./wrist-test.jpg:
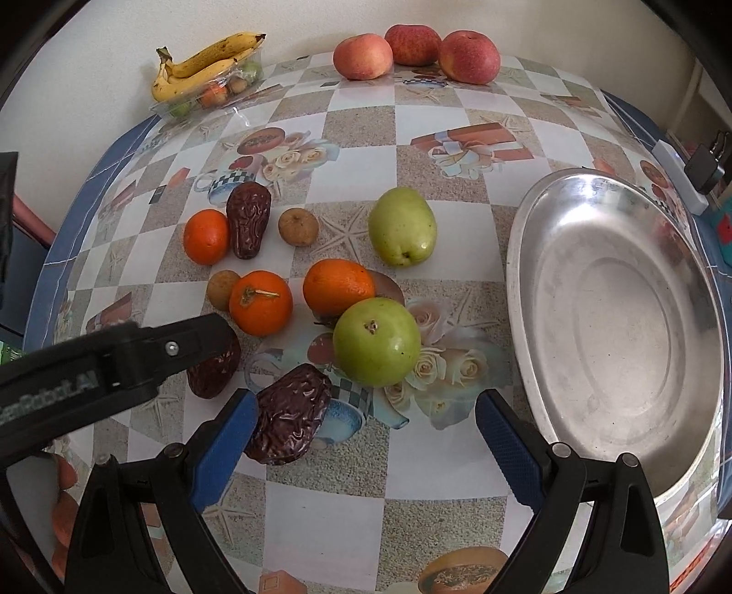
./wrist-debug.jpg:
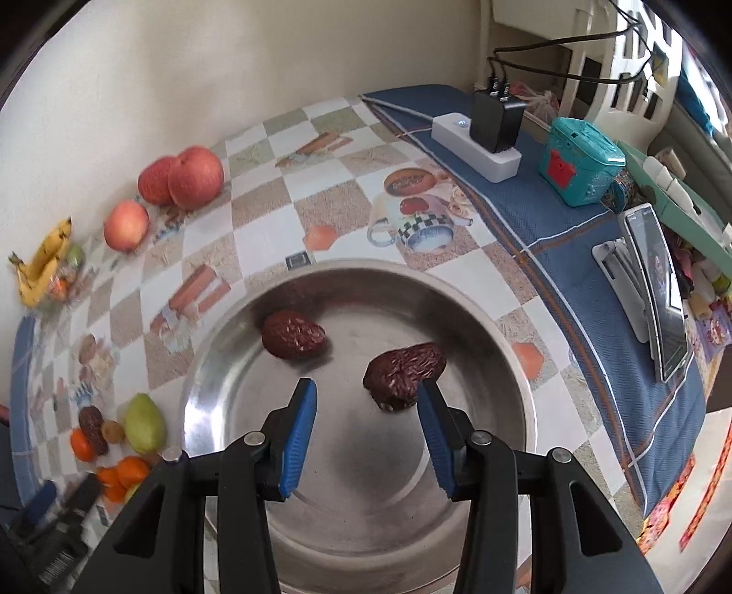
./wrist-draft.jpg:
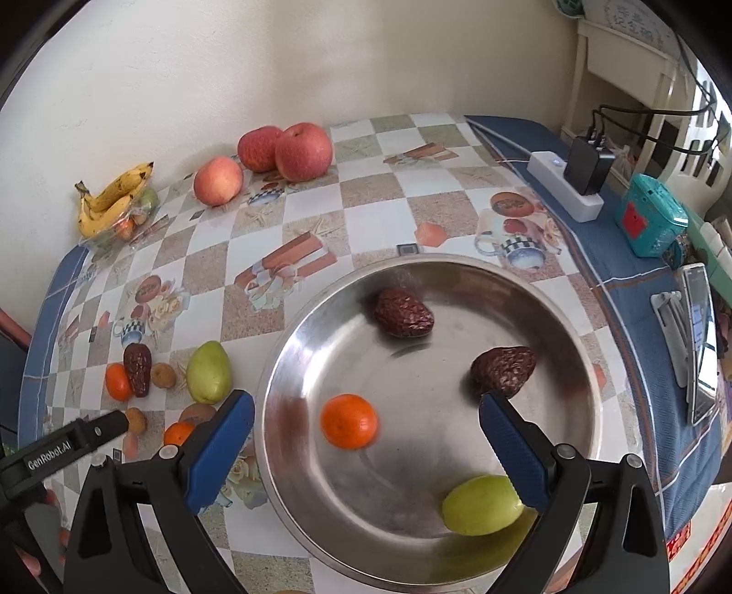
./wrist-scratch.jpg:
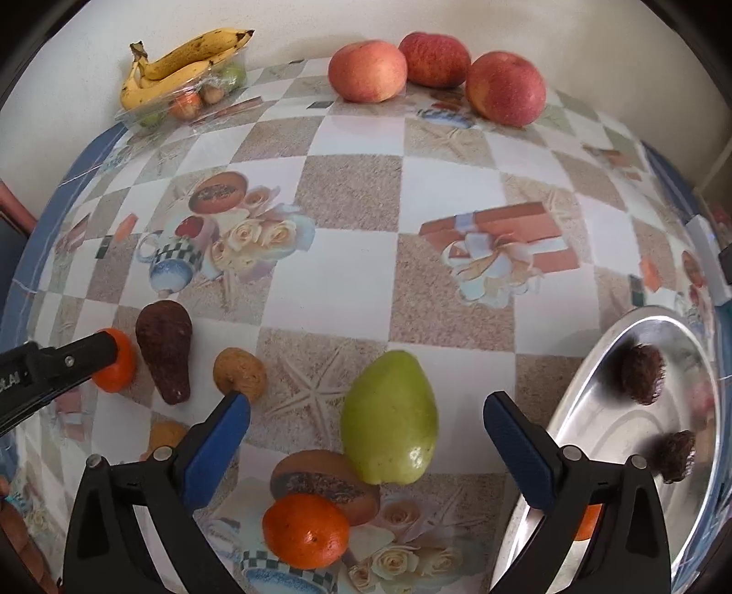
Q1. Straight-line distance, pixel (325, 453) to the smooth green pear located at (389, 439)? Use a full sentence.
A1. The real-world distance between pixel (325, 453) and the smooth green pear located at (389, 439) is approximately 4.6 centimeters.

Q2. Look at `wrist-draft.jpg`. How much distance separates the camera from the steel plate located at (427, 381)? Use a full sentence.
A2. The steel plate located at (427, 381) is at a depth of 19.8 centimeters.

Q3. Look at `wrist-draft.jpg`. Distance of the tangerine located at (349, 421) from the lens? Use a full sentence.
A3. The camera is separated from the tangerine located at (349, 421) by 16.4 centimeters.

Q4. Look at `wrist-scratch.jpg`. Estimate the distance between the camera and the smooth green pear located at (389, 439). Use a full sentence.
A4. The z-distance from the camera to the smooth green pear located at (389, 439) is 8.9 centimeters.

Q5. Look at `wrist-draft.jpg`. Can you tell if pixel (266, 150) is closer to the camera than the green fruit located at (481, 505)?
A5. no

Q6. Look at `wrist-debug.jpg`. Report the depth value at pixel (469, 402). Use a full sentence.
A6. From where the picture was taken, pixel (469, 402) is about 17.5 centimeters away.

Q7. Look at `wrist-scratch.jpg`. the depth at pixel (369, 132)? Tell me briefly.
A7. The range from the camera to pixel (369, 132) is 18.2 centimeters.

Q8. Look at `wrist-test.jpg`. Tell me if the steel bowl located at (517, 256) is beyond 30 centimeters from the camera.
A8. no

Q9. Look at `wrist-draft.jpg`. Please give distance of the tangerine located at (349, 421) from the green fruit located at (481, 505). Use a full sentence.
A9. Going straight from the tangerine located at (349, 421) to the green fruit located at (481, 505) covers 9.6 centimeters.

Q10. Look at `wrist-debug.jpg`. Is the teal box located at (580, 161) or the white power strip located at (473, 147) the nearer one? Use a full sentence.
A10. Between the teal box located at (580, 161) and the white power strip located at (473, 147), the lens is nearest to the teal box.

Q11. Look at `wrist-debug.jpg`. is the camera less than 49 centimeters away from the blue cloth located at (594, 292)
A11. yes

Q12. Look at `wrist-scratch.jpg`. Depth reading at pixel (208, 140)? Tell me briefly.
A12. In camera coordinates, pixel (208, 140) has a depth of 20.2 centimeters.

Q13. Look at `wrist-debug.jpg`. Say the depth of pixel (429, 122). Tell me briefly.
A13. The depth of pixel (429, 122) is 32.1 centimeters.

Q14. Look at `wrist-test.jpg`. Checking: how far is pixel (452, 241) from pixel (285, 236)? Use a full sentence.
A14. The segment joining pixel (452, 241) and pixel (285, 236) has a length of 10.5 centimeters.

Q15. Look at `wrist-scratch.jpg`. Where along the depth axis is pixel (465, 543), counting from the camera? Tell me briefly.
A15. In camera coordinates, pixel (465, 543) has a depth of 9.9 centimeters.

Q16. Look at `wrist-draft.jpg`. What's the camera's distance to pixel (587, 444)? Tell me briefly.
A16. Pixel (587, 444) appears at a camera distance of 12.7 centimeters.

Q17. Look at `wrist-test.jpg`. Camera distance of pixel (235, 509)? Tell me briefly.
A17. The picture puts pixel (235, 509) at a depth of 12.7 centimeters.

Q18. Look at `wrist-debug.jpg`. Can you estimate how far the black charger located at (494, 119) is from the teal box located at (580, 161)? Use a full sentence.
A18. The black charger located at (494, 119) lies at a distance from the teal box located at (580, 161) of about 10.2 centimeters.

